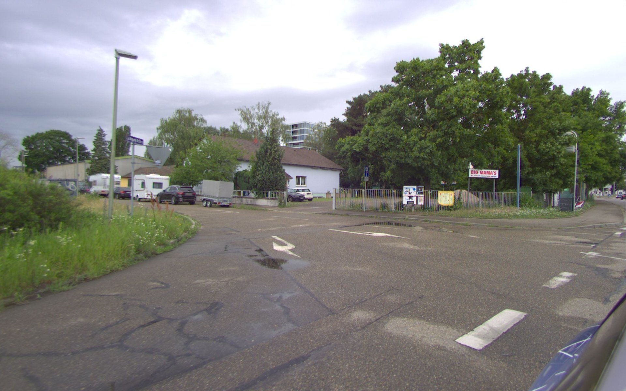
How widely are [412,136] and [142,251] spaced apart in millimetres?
14535

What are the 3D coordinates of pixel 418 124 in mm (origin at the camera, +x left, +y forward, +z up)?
(-6366, 18845, 3751)

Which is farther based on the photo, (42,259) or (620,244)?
(620,244)

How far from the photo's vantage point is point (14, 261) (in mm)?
4964

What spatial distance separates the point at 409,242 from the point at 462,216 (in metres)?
8.56

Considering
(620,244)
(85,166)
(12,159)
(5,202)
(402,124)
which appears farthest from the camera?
(85,166)

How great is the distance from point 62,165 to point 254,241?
88.0 meters

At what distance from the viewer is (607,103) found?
38239 millimetres

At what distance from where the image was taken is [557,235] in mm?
10897

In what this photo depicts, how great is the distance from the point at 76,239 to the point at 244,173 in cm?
2763

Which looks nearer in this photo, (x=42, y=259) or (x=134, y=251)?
(x=42, y=259)

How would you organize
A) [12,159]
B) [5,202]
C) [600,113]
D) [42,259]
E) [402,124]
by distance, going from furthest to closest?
[600,113] > [402,124] > [12,159] > [5,202] > [42,259]

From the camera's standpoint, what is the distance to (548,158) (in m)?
20.7

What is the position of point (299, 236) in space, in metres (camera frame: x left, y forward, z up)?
(0.31, 10.37, -1.38)

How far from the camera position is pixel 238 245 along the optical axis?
8929 mm

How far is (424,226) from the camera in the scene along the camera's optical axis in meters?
13.1

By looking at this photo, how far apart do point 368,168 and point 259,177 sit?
884 cm

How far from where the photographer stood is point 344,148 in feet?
62.0

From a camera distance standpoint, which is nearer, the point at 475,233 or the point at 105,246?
the point at 105,246

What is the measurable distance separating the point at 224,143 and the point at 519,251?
2973cm

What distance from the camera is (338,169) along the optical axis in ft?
168

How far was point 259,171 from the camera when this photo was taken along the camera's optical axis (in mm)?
26262

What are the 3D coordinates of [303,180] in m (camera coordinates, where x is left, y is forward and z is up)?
(0.71, 45.62, 1.52)
